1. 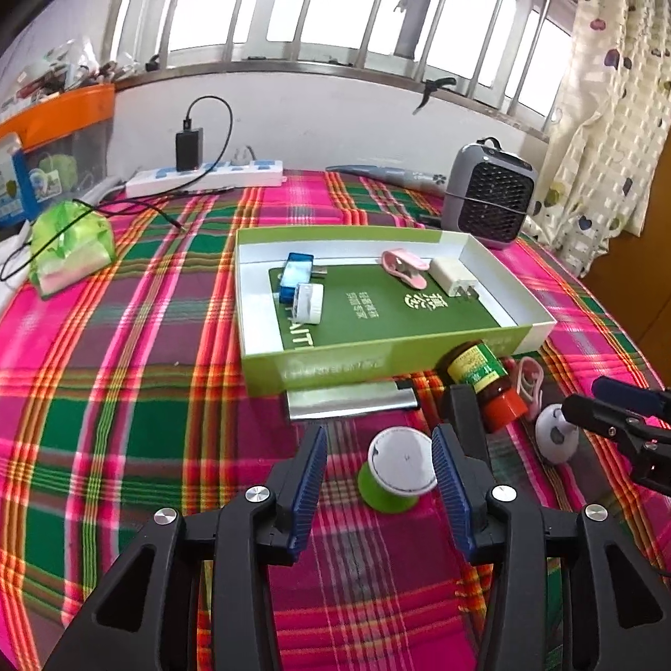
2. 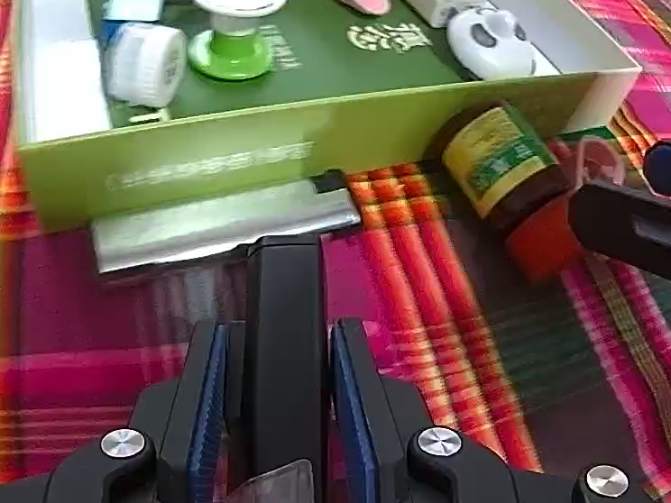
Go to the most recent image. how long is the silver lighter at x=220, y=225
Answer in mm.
It comes to about 74 mm.
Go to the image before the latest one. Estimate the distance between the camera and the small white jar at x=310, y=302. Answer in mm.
200 mm from the camera.
